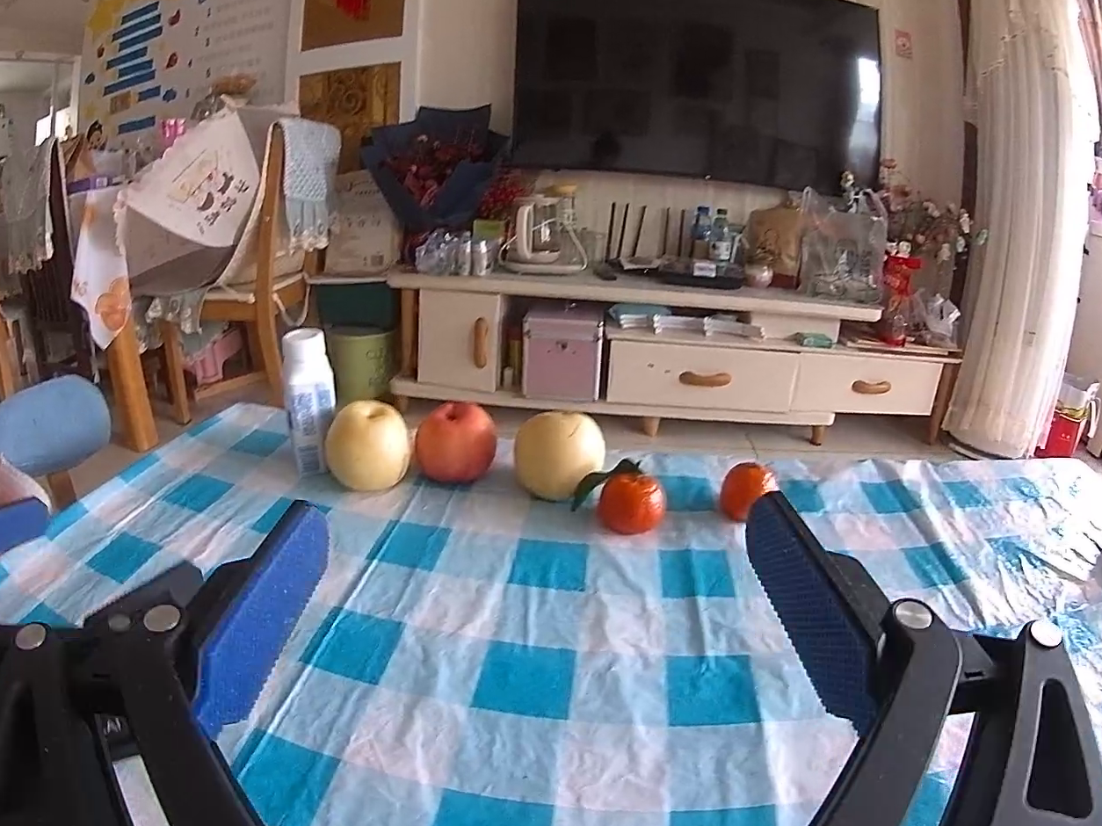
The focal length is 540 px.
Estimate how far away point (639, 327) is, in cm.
150.6
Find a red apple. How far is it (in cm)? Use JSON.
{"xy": [453, 447], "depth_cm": 47.4}
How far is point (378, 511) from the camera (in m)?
0.441
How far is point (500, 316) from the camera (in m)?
1.525
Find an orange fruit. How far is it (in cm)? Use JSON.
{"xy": [746, 483], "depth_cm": 43.0}
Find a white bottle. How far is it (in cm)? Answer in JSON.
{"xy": [302, 348], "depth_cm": 45.8}
